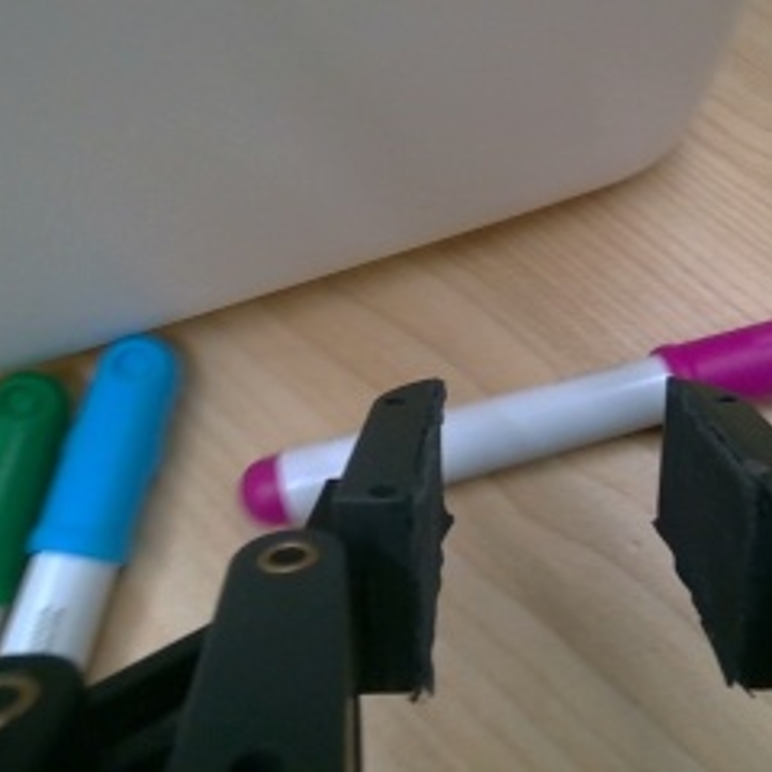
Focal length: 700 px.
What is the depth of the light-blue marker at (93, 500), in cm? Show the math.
True size ≈ 1.7 cm
Opposite edges: (52, 485), (137, 517)
Apparent size = √((137 - 52)² + (517 - 485)²) = 91 px
Depth = focal length · true size / apparent size = 700 · 1.7 / 91 = 13.1 cm
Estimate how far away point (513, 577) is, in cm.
14.4
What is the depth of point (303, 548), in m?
0.069
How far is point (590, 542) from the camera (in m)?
0.146
